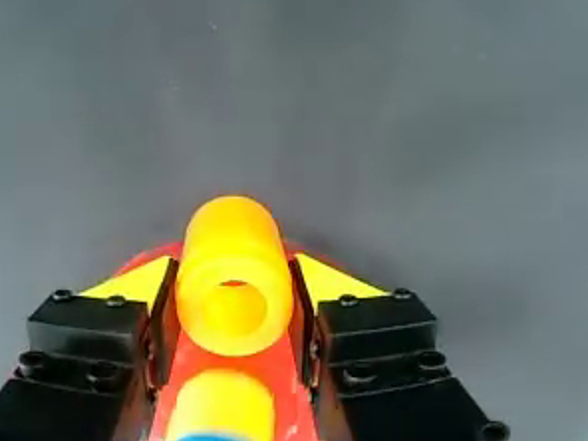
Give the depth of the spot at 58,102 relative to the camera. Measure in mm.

183 millimeters.

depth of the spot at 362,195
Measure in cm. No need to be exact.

Somewhere near 20 centimeters.

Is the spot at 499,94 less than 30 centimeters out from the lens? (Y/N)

Y

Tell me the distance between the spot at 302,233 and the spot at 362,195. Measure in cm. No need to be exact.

3 centimeters or so.

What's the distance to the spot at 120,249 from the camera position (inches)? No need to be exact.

Looks like 8 inches.

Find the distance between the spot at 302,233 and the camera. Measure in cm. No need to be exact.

20 centimeters from the camera.

